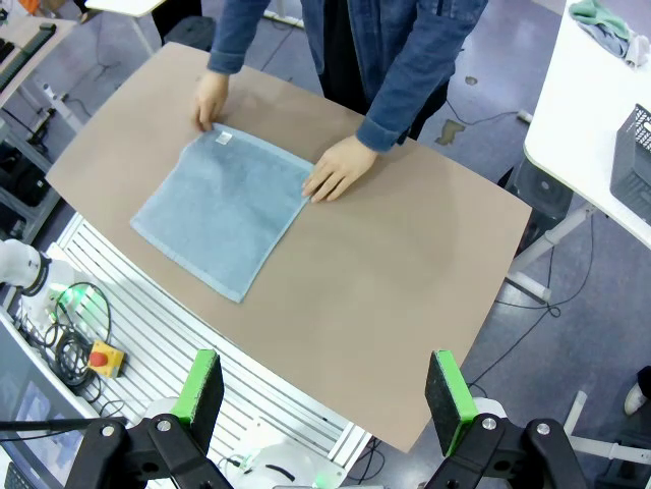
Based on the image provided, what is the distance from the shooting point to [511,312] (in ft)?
5.12

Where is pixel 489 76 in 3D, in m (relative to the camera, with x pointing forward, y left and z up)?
(2.038, -1.051, 1.134)

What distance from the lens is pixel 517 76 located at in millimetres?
2039

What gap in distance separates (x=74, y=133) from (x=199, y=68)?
6.035 feet

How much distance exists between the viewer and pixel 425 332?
0.69m

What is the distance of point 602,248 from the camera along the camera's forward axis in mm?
1625

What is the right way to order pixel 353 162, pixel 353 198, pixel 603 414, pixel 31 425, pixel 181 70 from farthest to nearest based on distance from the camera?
pixel 603 414
pixel 181 70
pixel 353 198
pixel 353 162
pixel 31 425

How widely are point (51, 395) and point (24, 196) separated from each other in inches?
63.03

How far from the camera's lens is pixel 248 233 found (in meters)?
0.77

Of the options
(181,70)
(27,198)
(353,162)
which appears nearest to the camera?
(353,162)

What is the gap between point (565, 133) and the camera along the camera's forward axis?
0.84m

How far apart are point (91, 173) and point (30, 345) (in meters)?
0.55

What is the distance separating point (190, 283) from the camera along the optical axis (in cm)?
73.8

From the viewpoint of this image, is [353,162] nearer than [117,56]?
Yes

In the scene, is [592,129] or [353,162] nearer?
[353,162]

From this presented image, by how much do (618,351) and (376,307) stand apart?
5.418 feet

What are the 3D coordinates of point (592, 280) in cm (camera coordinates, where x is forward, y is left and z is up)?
(157.4, -138.6, -14.6)

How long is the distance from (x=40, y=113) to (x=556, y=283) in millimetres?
3680

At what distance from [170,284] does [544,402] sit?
5.340 feet

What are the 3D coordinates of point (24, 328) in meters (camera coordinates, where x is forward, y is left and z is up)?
(0.841, 0.926, -0.232)

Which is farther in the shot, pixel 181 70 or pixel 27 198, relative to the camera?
pixel 27 198

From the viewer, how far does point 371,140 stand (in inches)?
27.76

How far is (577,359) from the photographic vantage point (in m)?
1.46
